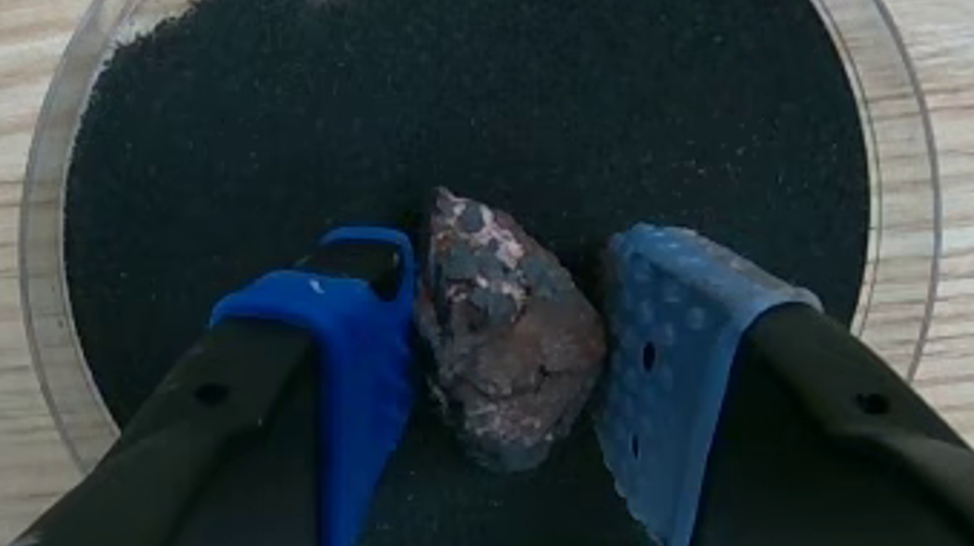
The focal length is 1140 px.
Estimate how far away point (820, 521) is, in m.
0.101
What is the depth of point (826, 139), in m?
0.122
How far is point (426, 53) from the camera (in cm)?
11.7
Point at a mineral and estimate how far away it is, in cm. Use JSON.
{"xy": [509, 326], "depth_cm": 13.4}
